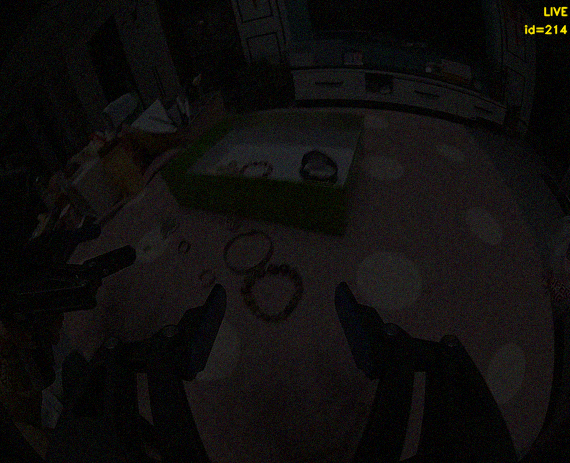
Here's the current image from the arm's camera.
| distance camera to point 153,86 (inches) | 81.2 |
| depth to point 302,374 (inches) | 6.3 |
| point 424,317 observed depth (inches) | 6.7 |
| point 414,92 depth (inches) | 50.2 |
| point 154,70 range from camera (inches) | 73.4 |
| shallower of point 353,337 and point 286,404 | point 353,337 |
